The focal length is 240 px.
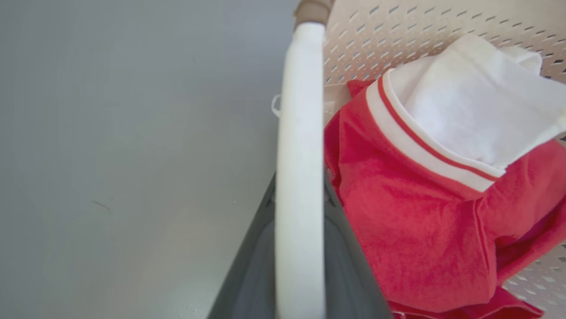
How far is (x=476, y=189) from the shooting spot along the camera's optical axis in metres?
0.11

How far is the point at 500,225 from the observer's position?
12.4 cm

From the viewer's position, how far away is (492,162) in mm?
107

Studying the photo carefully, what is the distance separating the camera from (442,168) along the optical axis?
11.2 centimetres

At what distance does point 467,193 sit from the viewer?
0.374 ft

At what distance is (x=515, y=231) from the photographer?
0.409ft

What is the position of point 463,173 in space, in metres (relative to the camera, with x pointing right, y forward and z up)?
(0.086, 0.110, -0.006)

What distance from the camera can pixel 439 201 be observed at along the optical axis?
124 millimetres

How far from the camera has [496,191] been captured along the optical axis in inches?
4.88

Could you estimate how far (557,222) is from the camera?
0.418ft
